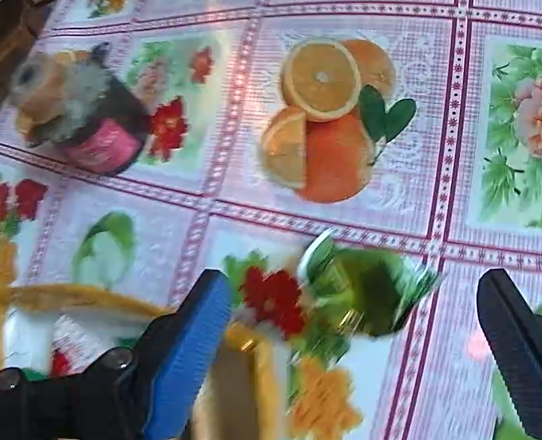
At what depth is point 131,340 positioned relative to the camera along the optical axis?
0.195 m

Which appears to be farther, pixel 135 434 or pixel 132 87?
pixel 132 87

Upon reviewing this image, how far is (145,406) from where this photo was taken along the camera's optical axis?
7.3 cm

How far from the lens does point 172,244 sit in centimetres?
22.4

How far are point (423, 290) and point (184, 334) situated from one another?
0.391 feet

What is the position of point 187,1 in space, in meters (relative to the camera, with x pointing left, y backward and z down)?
(0.065, -0.259, -0.149)

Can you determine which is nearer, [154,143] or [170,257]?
[170,257]

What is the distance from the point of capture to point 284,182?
0.211 metres

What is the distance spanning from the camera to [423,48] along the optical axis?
0.600 ft

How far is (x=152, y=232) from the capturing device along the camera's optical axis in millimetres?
231

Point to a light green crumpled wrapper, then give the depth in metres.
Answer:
[363,292], 0.153 metres

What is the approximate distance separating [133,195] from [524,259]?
0.708 ft

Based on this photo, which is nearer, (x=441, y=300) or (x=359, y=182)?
(x=441, y=300)

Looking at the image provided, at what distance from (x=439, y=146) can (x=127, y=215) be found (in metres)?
0.180

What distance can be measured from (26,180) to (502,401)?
33.0 cm

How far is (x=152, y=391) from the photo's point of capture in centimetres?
7.5

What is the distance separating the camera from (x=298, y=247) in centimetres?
19.9

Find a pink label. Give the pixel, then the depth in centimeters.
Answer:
[109, 147], 22.7 centimeters

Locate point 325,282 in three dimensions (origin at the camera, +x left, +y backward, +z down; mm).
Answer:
(-21, -158, 24)
